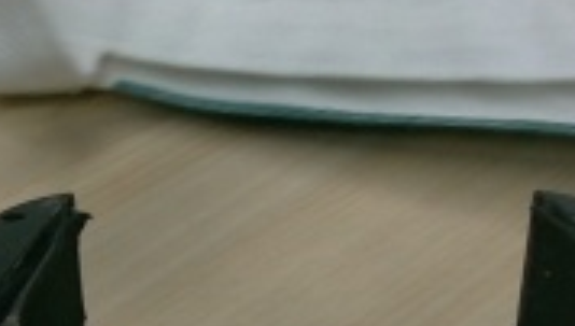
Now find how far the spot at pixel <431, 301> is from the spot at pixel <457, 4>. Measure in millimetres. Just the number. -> 88
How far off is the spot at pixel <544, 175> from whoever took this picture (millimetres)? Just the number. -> 190
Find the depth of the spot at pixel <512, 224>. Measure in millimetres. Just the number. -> 182
